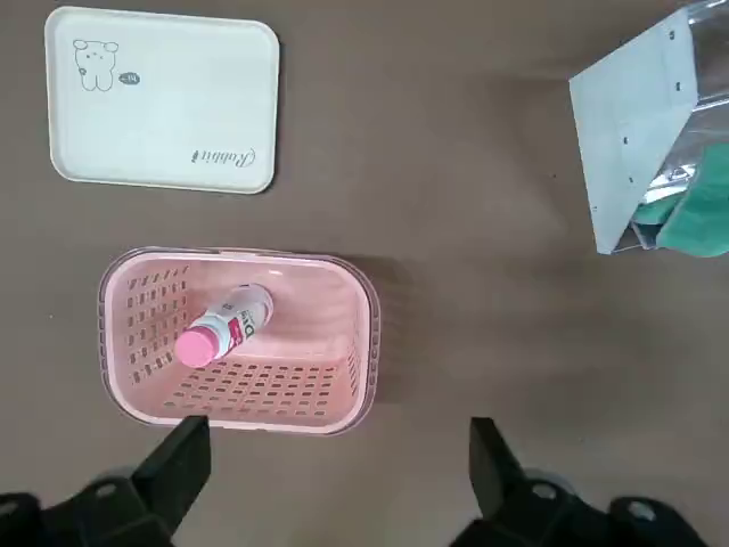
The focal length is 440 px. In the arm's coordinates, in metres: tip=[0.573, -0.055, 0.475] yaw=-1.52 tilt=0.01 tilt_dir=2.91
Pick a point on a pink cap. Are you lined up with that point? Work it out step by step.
Pink cap: at (197, 348)
Going straight down, the gripper lands at: (364, 288)
Offset right in the picture ≈ -0.164 m
Offset up in the picture ≈ -0.054 m
Picture right, in the arm's axes = (cos(yaw), sin(yaw)) = (cos(-1.52), sin(-1.52)) = (0.051, -0.999)
Picture up, in the arm's axes = (-sin(yaw), cos(yaw)) = (0.999, 0.051)
Move = offset right * picture right + offset up * picture up = -0.164 * (0.051, -0.999) + (-0.054) * (0.999, 0.051) = (-0.062, 0.161) m
Goal = tip + move = (0.573, -0.055) + (-0.062, 0.161) = (0.511, 0.106) m
Length of the move = sqrt((-0.062)^2 + 0.161^2) = 0.173 m
Lined up (within 0.02 m)? 0.173 >= 0.02, so no
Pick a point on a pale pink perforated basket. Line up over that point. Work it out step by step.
Pale pink perforated basket: at (306, 393)
Going straight down, the gripper lands at: (364, 288)
Offset right in the picture ≈ -0.077 m
Offset up in the picture ≈ -0.148 m
Picture right, in the arm's axes = (cos(yaw), sin(yaw)) = (cos(-1.52), sin(-1.52)) = (0.051, -0.999)
Picture up, in the arm's axes = (-sin(yaw), cos(yaw)) = (0.999, 0.051)
Move = offset right * picture right + offset up * picture up = -0.077 * (0.051, -0.999) + (-0.148) * (0.999, 0.051) = (-0.152, 0.069) m
Goal = tip + move = (0.573, -0.055) + (-0.152, 0.069) = (0.421, 0.014) m
Length of the move = sqrt((-0.152)^2 + 0.069^2) = 0.167 m
Already lined up (within 0.02 m)? 0.167 >= 0.02, so no
